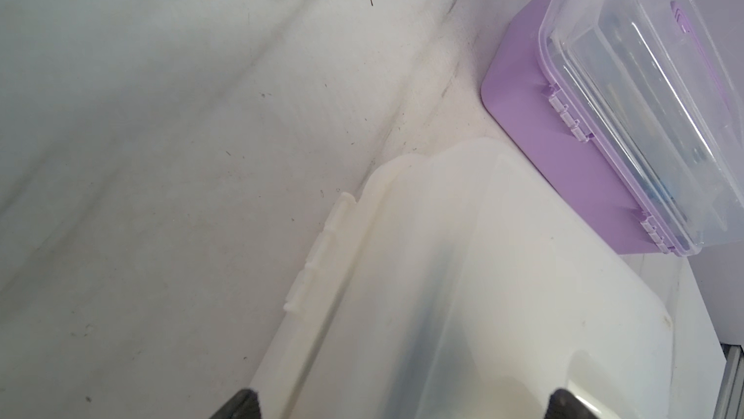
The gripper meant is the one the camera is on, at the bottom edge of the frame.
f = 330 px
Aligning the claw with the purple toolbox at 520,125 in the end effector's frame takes 101 mm to the right and 27 mm up.
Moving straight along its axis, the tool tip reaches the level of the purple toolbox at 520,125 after 238 mm.
